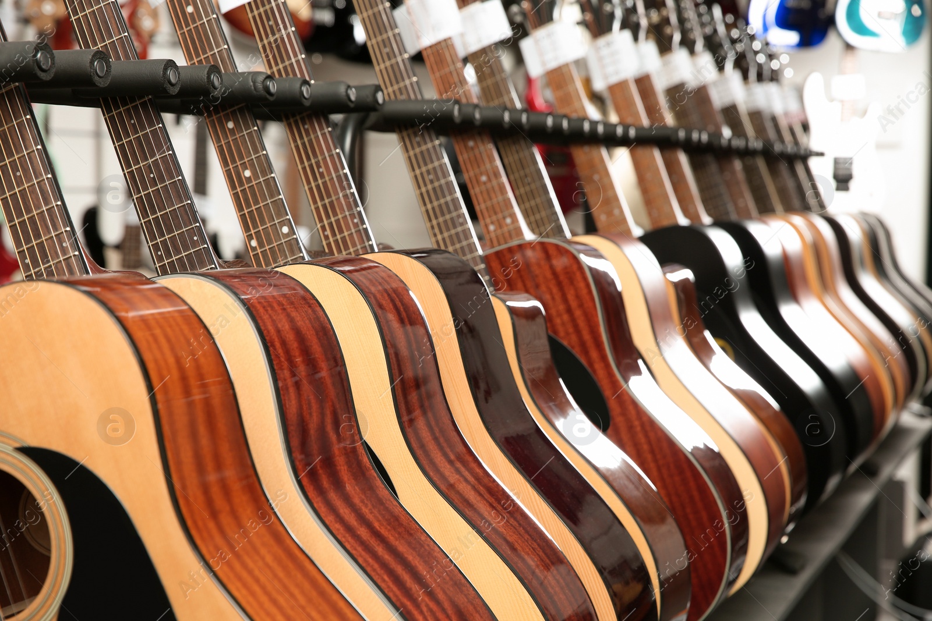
Estimate how far from the lens the dark brown guitar body at (740,384) is.
A) 3.1 metres
B) 1.6 metres
C) 11.3 metres
D) 5.9 metres
B
Estimate the camera's range to the fretboard at (519,149).
A) 1.8 metres
B) 1.0 metres
C) 3.0 metres
A
Now find how far the fretboard at (519,149) is from the guitar body at (700,393).
A) 0.3 metres
B) 0.5 metres
C) 0.7 metres
B
How far is the guitar body at (700,393) from me, looking through this camera?
A) 7.2 metres
B) 1.6 metres
C) 3.4 metres
B
Please report the distance between the lens and the black guitar body at (758,344).
A) 3.8 metres
B) 8.2 metres
C) 1.8 metres
C
Measure the straight-line distance from the dark brown guitar body at (740,384) to the black guitar body at (758,344).
A) 0.6 metres
B) 0.3 metres
C) 0.2 metres
D) 0.1 metres
C
what is distance of point (286,49) to the camera
A) 1.4 metres
B) 2.0 metres
A
Say how far point (777,369) is from point (237,95).
A) 0.9 metres
B) 0.2 metres
C) 0.1 metres
D) 0.4 metres
A
